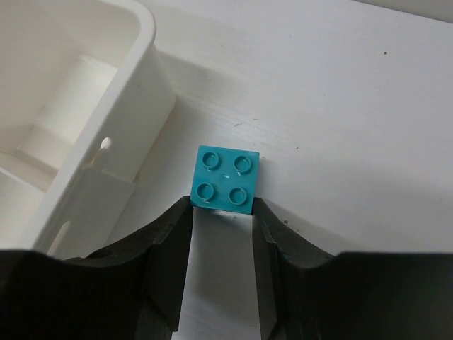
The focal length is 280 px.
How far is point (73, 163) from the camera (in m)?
0.103
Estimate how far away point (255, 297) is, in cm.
13.9
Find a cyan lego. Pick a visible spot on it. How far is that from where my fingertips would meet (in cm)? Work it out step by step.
Where the fingertips would meet: pixel (221, 203), depth: about 14.9 cm
Cyan lego: pixel (226, 178), depth: about 13.5 cm
Forward = object depth - fingertip depth = 13.5 - 14.9 = -1.4 cm
Right of the fingertips: about 0.3 cm
Down from the fingertips: about -1.4 cm
Straight-line distance = sqrt(forward^2 + right^2 + down^2) = sqrt((-1.4)^2 + 0.3^2 + (-1.4)^2) = 2.0 cm
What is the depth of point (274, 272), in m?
0.065
